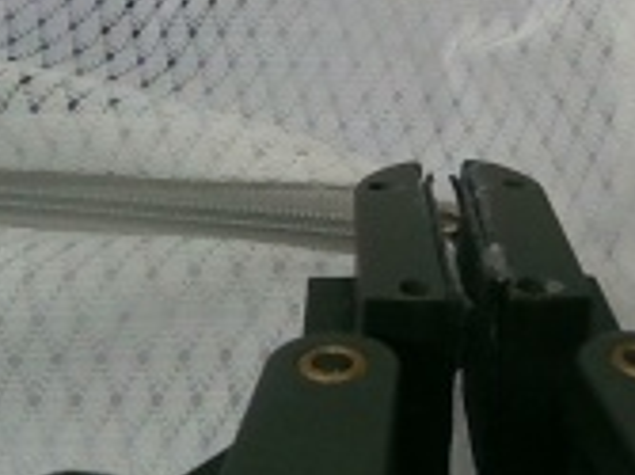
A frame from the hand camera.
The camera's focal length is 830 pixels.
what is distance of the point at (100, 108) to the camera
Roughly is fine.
177 mm
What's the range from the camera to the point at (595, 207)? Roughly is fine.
146 mm
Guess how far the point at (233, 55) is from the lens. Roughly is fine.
184 mm
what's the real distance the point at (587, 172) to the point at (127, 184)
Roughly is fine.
90 mm
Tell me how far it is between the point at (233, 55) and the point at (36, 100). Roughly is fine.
42 mm
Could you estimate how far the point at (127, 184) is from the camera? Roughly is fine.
169 mm
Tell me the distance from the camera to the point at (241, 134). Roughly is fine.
171 mm
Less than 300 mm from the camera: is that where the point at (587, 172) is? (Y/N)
Y
